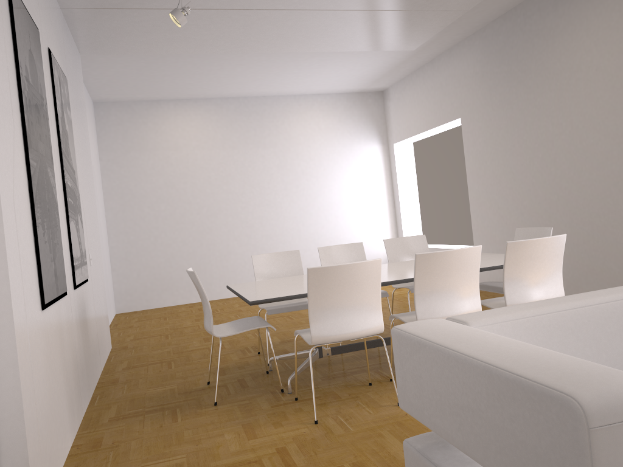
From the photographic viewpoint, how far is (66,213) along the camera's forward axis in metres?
3.94

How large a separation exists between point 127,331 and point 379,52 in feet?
17.1

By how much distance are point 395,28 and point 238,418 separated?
15.6 ft

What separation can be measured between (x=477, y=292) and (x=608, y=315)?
1.85 meters

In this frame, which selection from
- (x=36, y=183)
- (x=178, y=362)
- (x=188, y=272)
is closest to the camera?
(x=36, y=183)

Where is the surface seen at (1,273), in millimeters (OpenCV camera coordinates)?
(-1324, 218, 2304)

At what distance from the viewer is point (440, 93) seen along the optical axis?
831 centimetres

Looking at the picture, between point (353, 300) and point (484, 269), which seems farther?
point (484, 269)

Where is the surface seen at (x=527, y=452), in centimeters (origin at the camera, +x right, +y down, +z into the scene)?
(43, 46, 107)

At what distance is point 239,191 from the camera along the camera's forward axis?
31.2ft

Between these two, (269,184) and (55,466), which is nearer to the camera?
(55,466)

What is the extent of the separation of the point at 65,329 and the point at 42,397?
2.78ft

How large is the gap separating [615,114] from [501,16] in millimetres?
2210

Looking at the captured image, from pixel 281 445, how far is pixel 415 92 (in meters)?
7.26

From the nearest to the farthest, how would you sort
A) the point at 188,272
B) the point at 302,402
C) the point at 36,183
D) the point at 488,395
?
the point at 488,395 → the point at 36,183 → the point at 302,402 → the point at 188,272

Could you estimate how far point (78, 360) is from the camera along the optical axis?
150 inches

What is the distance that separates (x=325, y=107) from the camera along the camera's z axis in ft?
32.7

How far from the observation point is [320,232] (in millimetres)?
9888

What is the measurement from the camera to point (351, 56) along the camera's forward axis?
7.84 m

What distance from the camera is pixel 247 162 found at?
9.55 meters

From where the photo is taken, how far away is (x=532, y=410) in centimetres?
104

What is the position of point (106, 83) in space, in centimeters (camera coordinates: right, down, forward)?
(-298, -203, 785)
